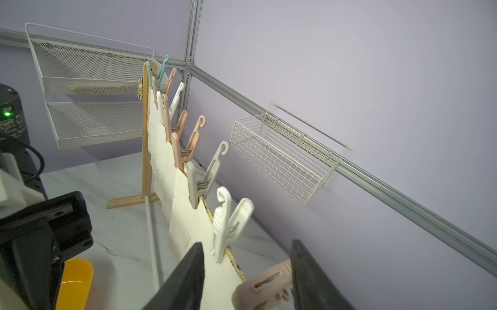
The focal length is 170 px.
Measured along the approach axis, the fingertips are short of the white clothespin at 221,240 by 3 centimetres.
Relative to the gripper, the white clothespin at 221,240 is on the left.
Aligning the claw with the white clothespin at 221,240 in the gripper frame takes 2 centimetres to the left and 3 centimetres down.
